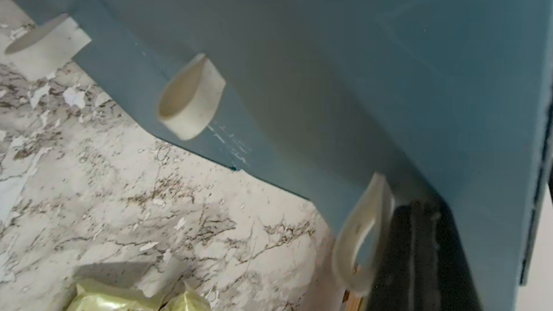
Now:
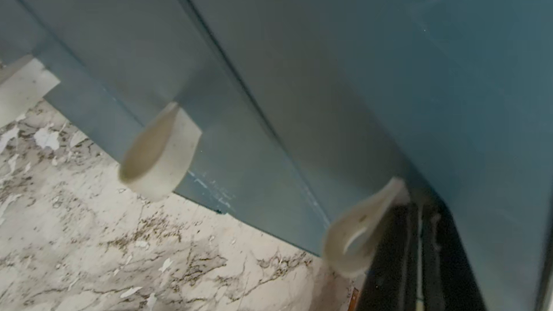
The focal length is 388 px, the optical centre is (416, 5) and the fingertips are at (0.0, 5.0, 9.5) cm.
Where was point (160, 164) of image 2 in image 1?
[191, 106]
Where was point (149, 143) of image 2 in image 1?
[182, 86]
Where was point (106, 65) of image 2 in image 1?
[139, 18]
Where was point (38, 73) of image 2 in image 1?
[73, 31]
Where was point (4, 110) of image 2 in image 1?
[43, 62]
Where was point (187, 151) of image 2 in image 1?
[214, 97]
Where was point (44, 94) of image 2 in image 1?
[76, 52]
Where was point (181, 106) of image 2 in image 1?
[207, 57]
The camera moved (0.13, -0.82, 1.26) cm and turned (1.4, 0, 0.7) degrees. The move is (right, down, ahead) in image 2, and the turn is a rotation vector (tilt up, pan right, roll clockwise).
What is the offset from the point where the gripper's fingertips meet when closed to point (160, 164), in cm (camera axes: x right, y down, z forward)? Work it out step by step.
Match in image 1: (191, 106)
Lens distortion: small
With the camera's turn undone = (191, 106) rotated by (-1.4, 0, -0.7) degrees = (191, 119)
Parallax in y = 119 - 164 = -45 px
Pixels from centre = 119 - 5 = 114 px
Depth = (focal length · move down - pixels from centre · move ahead) / parallax = (388 · (-0.82) - 114 · 1.26) / (-45) = (-318.16 - 143.64) / (-45) = -461.8 / (-45) = 10.3 cm
Right of the camera ≈ -6.8 cm
Down from the camera ≈ 3.9 cm
Offset = (right, down, depth) - fingertips = (-6.8, 3.9, 10.3) - (0.0, 5.0, 9.5) = (-6.8, -1.1, 0.8) cm
Is that point where the fingertips would close? no
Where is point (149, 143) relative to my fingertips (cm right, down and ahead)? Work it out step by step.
Match in image 1: (182, 86)
Lens distortion: small
With the camera's turn undone = (182, 86) rotated by (-1.4, 0, -0.7) degrees = (182, 99)
Parallax in y = 99 - 143 = -44 px
Pixels from centre = 99 - 5 = 94 px
Depth = (focal length · move down - pixels from centre · move ahead) / parallax = (388 · (-0.82) - 94 · 1.26) / (-44) = (-318.16 - 118.44) / (-44) = -436.6 / (-44) = 9.9 cm
Right of the camera ≈ -6.8 cm
Down from the camera ≈ 3.3 cm
Offset = (right, down, depth) - fingertips = (-6.8, 3.3, 9.9) - (0.0, 5.0, 9.5) = (-6.8, -1.7, 0.4) cm
Is that point where the fingertips would close? no
